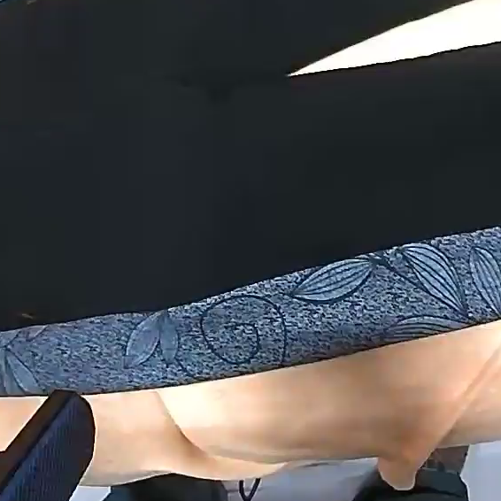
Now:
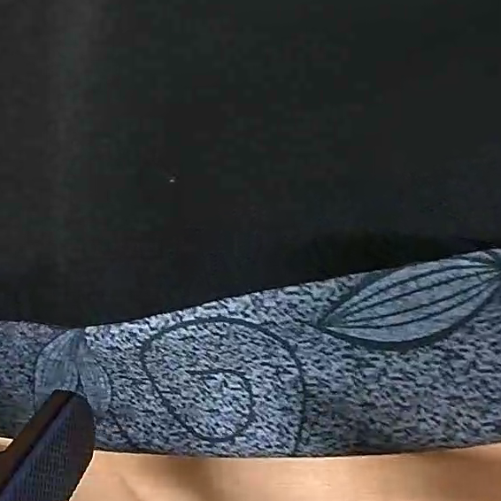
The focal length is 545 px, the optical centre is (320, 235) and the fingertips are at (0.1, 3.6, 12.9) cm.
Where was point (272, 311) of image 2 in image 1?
[268, 289]
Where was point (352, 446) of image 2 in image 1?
[311, 355]
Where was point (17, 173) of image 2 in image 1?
[106, 228]
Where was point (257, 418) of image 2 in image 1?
[261, 347]
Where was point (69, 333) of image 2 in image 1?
[157, 313]
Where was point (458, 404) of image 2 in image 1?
[359, 327]
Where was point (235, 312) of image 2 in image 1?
[250, 292]
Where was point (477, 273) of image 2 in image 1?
[361, 265]
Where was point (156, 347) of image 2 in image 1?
[209, 314]
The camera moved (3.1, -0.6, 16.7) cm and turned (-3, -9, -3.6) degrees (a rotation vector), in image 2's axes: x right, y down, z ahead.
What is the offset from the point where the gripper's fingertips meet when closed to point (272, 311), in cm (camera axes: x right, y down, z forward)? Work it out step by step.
Same point in image 1: (268, 289)
Lens distortion: small
Without the rotation = (268, 289) rotated by (3, 9, 3.6) degrees = (351, 259)
Shift in x = 351 − 272 = 79 px
Pixels from centre = 351 − 320 = 31 px
Depth = (focal length × move right − pixels from centre × move ahead) / shift = (545 × 3.1 − 31 × 16.7) / 79 = (1689.5 − 517.7) / 79 = 1171.8 / 79 = 14.8 cm
Right of the camera = (x − centre x) × depth / focal length = (272 − 320) × 14.8 / 545 = -1.3 cm
Down from the camera = (y − centre y) × depth / focal length = (311 − 235) × 14.8 / 545 = 2.1 cm
Offset = (right, down, depth) − fingertips = (-1.3, 2.1, 14.8) − (0.1, 3.6, 12.9) = (-1.4, -1.5, 1.9) cm
Would closing now pinch that exact spot? no
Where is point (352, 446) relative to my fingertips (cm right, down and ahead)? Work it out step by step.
Same point in image 1: (311, 355)
Lens distortion: significant, but it mostly cancels in the depth
Without the rotation = (311, 355) rotated by (3, 9, 3.6) degrees = (390, 328)
Shift in y = 328 − 446 = -118 px
Pixels from centre = 328 − 235 = 93 px
Depth = (focal length × move down − pixels from centre × move ahead) / shift = (545 × (-0.6) − 93 × 16.7) / (-118) = (-327 − 1553.1) / (-118) = -1880.1 / (-118) = 15.9 cm
Right of the camera ≈ 1.0 cm
Down from the camera ≈ 6.5 cm
Offset = (right, down, depth) − fingertips = (1.0, 6.5, 15.9) − (0.1, 3.6, 12.9) = (0.9, 2.9, 3.0) cm
Would closing now pinch that exact spot? no
